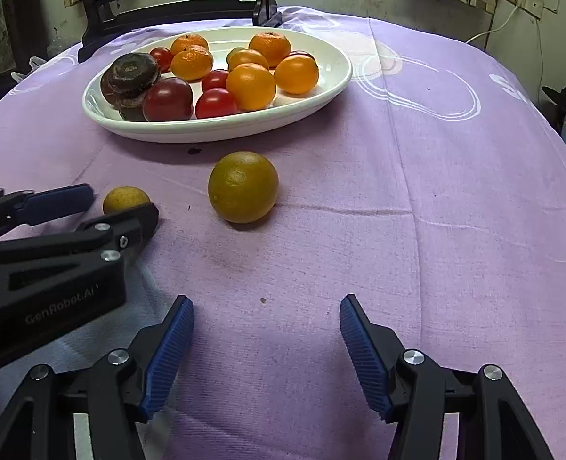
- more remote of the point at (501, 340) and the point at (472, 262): the point at (472, 262)
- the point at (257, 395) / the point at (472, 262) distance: 136 millimeters
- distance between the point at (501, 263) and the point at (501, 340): 50 millimeters
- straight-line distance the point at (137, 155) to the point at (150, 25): 383 millimeters
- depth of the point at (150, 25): 383 millimeters
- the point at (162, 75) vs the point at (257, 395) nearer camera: the point at (257, 395)
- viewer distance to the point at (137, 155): 194 millimeters
